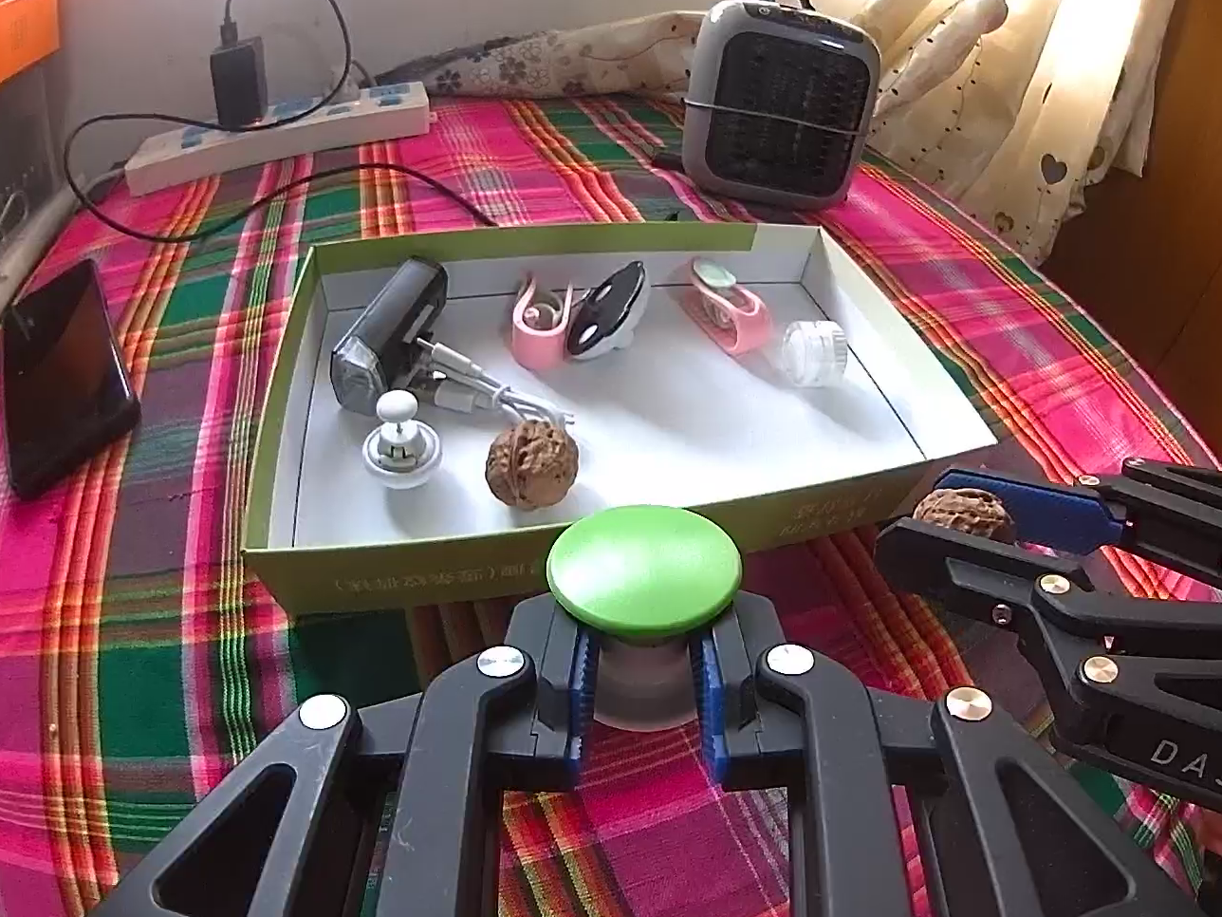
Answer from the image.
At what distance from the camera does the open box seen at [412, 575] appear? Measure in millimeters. 138 millimeters
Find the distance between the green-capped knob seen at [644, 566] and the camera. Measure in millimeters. 95 millimeters
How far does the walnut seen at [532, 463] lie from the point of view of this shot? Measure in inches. 6.5 inches
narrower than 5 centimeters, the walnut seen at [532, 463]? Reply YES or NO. YES
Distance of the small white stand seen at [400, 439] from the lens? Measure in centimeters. 16.6 centimeters
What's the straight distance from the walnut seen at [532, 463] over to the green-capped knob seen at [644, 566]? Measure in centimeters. 7.6 centimeters
